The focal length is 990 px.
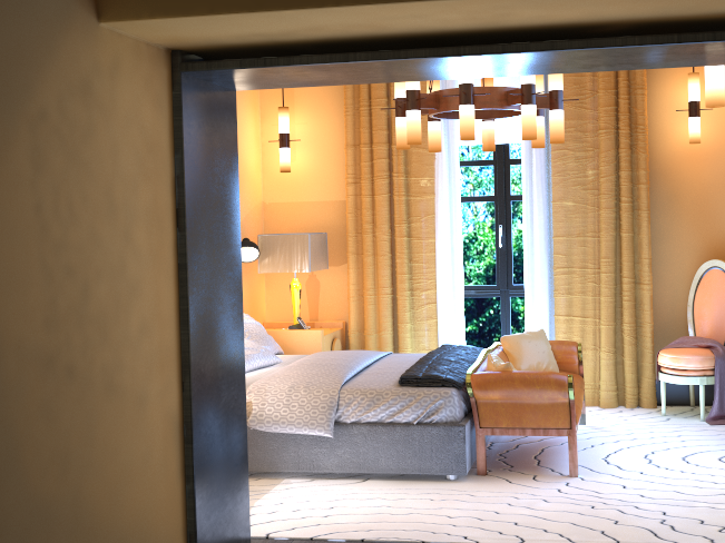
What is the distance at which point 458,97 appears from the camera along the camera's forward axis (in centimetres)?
575

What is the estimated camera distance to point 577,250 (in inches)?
300

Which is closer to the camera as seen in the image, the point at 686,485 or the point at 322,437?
the point at 686,485

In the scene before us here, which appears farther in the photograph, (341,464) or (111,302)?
(341,464)

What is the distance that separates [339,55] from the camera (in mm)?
3798

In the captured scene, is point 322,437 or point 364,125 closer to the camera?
point 322,437

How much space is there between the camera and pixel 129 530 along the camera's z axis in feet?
11.8

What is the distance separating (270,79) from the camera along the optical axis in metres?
4.19

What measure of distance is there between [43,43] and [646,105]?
5.35 m

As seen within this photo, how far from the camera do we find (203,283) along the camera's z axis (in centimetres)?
415

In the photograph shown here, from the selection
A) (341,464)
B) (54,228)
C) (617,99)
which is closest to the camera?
(54,228)

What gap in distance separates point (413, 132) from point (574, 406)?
1.83 m

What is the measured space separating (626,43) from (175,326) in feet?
6.72

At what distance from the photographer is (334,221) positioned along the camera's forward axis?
8.26m

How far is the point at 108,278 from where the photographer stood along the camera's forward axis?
3483 millimetres

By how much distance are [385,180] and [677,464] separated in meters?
3.31

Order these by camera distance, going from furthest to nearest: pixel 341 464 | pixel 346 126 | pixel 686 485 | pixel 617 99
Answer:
pixel 346 126 → pixel 617 99 → pixel 341 464 → pixel 686 485

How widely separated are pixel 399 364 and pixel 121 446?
3119 mm

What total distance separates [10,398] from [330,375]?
126 inches

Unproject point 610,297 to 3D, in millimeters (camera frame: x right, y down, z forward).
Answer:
(1913, 202, 7495)

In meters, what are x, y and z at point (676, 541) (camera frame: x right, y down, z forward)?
(1.42, 1.23, 4.41)

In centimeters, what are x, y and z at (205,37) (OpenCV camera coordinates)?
(-58, -87, 371)

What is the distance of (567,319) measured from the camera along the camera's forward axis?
7.68 m
